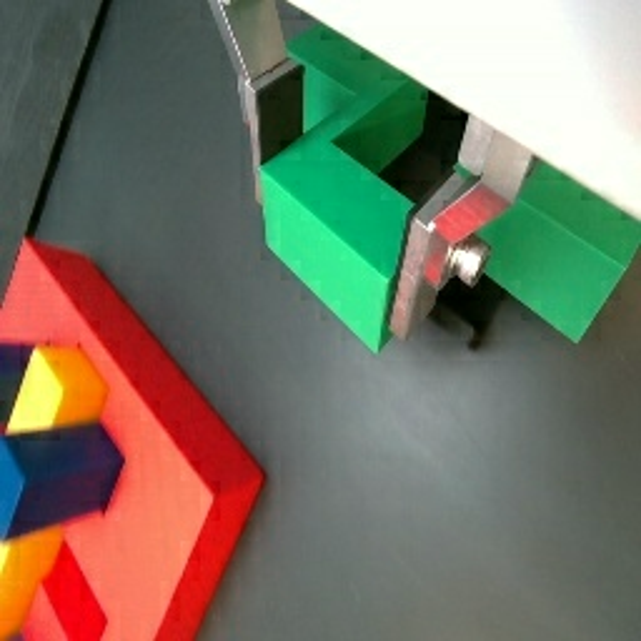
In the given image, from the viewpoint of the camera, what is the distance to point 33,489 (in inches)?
7.69

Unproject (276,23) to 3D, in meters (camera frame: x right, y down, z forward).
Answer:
(-0.014, -0.085, 0.148)

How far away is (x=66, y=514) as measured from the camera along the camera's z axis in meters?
0.220

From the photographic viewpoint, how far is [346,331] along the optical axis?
0.239 meters

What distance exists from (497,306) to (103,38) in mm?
385

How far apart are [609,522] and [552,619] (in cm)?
4.4

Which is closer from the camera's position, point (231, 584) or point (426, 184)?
point (426, 184)

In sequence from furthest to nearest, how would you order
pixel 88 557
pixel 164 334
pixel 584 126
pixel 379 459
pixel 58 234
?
pixel 58 234
pixel 164 334
pixel 88 557
pixel 379 459
pixel 584 126

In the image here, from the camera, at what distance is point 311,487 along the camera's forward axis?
242 mm

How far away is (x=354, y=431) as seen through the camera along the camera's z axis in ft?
0.762

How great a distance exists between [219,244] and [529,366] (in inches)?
8.18

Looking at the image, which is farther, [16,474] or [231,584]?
[231,584]

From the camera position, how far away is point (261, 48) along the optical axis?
0.146 metres

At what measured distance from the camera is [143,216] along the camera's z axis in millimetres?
323

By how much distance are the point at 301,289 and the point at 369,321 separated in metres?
0.112

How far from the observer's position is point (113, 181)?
0.344m

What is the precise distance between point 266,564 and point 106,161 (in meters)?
0.292

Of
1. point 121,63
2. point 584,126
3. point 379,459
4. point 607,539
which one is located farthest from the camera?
point 121,63

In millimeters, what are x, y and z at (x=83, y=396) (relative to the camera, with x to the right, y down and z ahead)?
(-140, 34, 238)

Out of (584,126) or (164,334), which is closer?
(584,126)

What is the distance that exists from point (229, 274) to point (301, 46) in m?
0.123

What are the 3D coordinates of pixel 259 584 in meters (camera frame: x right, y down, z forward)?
(-0.035, 0.127, 0.253)

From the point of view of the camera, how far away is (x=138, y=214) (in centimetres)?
32.6
